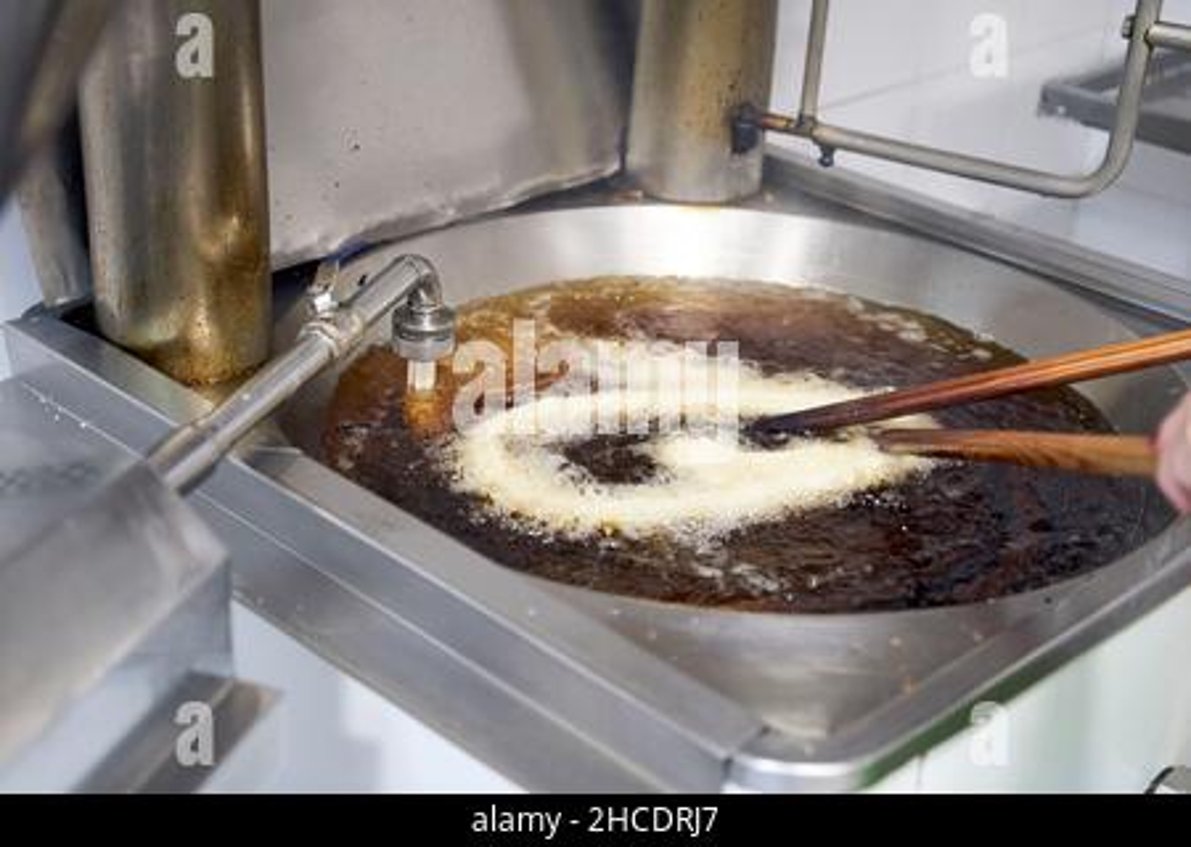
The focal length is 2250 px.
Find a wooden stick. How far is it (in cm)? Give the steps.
Position in the image: (1028, 448)
Opposite edges: (874, 438), (1155, 459)
Span in the image = sqrt((1155 - 874)^2 + (459 - 438)^2) = 282 px
Real span ≈ 18.0 cm
Distance = focal length * real span / span in the image = 2250 * 18.0 / 282 = 143.6 cm
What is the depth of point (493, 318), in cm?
178.2
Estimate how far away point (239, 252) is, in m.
1.54
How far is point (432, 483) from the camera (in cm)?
152.3
